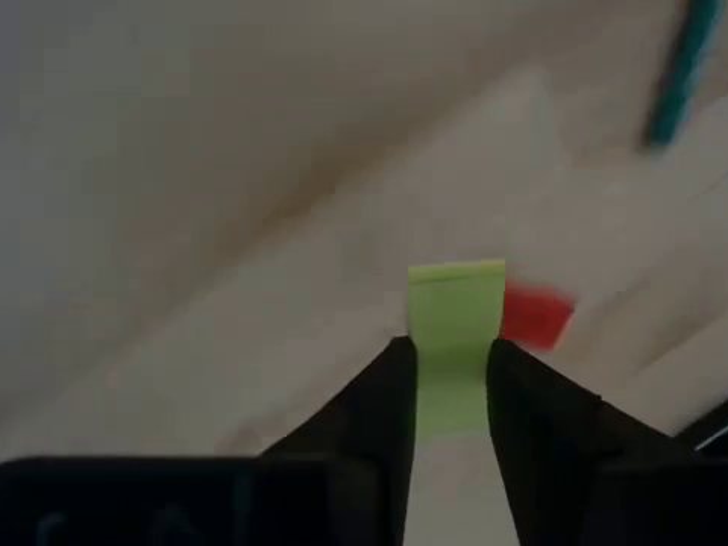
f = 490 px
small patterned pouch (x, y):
Can't see any small patterned pouch
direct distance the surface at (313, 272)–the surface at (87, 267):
58 mm
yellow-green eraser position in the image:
(454, 305)
